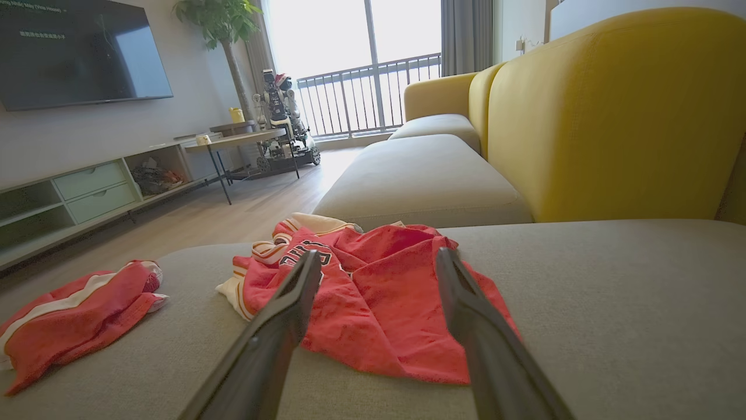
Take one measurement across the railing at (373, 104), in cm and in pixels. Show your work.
Real span ≈ 74.6 cm
Edges: (366, 66), (378, 131)
Apparent span = sqrt((378 - 366)^2 + (131 - 66)^2) = 66 px
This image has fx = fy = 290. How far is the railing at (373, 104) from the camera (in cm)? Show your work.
Distance = focal length * real span / apparent span = 290 * 74.6 / 66 = 327.8 cm
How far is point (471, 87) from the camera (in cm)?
211.4
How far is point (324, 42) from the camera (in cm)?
333.6
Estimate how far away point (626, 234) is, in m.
0.385
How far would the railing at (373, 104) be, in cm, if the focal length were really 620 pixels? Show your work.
Distance = focal length * real span / apparent span = 620 * 74.6 / 66 = 700.8 cm
